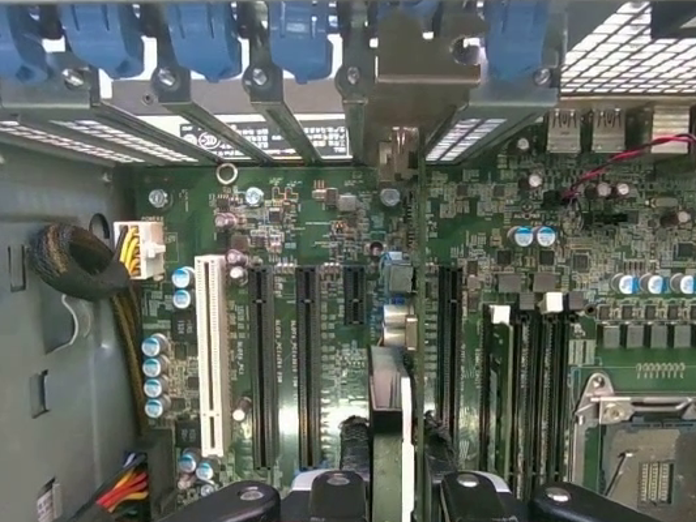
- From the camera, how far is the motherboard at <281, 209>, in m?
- 0.223 metres
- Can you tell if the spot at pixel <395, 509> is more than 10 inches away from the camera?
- No
